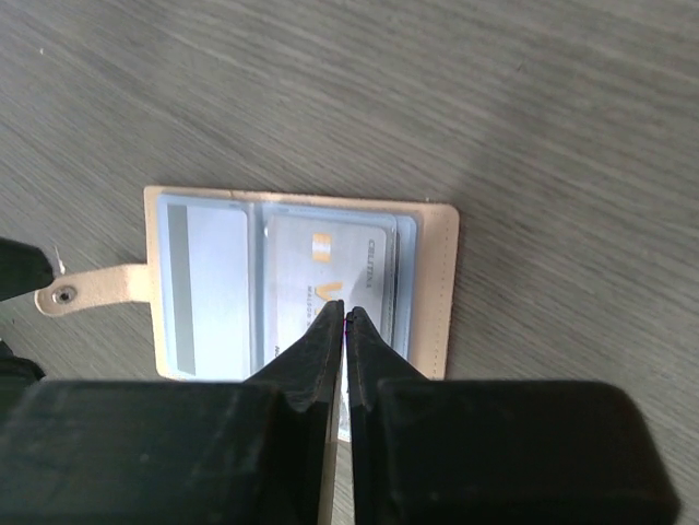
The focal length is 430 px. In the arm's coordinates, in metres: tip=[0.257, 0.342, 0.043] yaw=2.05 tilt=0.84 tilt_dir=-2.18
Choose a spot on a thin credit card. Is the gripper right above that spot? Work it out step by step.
Thin credit card: at (321, 261)
Where the gripper would land: (364, 303)
Offset right in the picture ≈ -0.019 m
Offset up in the picture ≈ 0.016 m
Picture right, in the arm's axes = (cos(yaw), sin(yaw)) = (cos(2.05), sin(2.05)) = (-0.461, 0.887)
Picture up, in the arm's axes = (-sin(yaw), cos(yaw)) = (-0.887, -0.461)
Move = offset right × picture right + offset up × picture up = -0.019 × (-0.461, 0.887) + 0.016 × (-0.887, -0.461) = (-0.005, -0.024) m
Goal = tip + move = (0.257, 0.342) + (-0.005, -0.024) = (0.252, 0.318) m
Distance to move = √((-0.005)² + (-0.024)²) = 0.025 m
Lined up (within 0.02 m)? 0.025 ≥ 0.02, so no
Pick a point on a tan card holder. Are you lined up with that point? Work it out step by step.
Tan card holder: at (129, 283)
Where the gripper would land: (364, 303)
Offset right in the picture ≈ -0.142 m
Offset up in the picture ≈ -0.006 m (measured in the arm's xy plane; from this camera angle, the point appears above the landing spot)
Picture right, in the arm's axes = (cos(yaw), sin(yaw)) = (cos(2.05), sin(2.05)) = (-0.461, 0.887)
Picture up, in the arm's axes = (-sin(yaw), cos(yaw)) = (-0.887, -0.461)
Move = offset right × picture right + offset up × picture up = -0.142 × (-0.461, 0.887) + (-0.006) × (-0.887, -0.461) = (0.071, -0.123) m
Goal = tip + move = (0.257, 0.342) + (0.071, -0.123) = (0.328, 0.219) m
Distance to move = √(0.071² + (-0.123)²) = 0.142 m
Lined up (within 0.02 m)? 0.142 ≥ 0.02, so no
